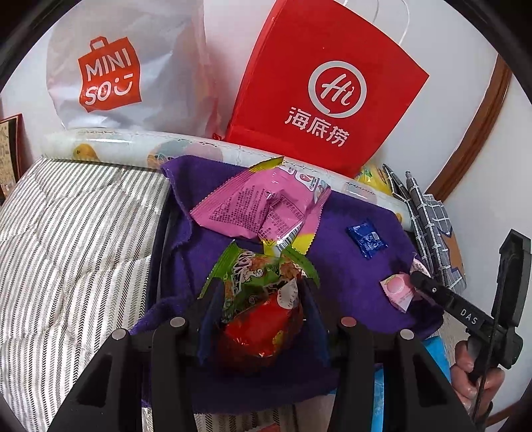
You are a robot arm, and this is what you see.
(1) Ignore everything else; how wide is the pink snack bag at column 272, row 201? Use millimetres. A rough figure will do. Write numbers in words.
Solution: Ninety-three millimetres
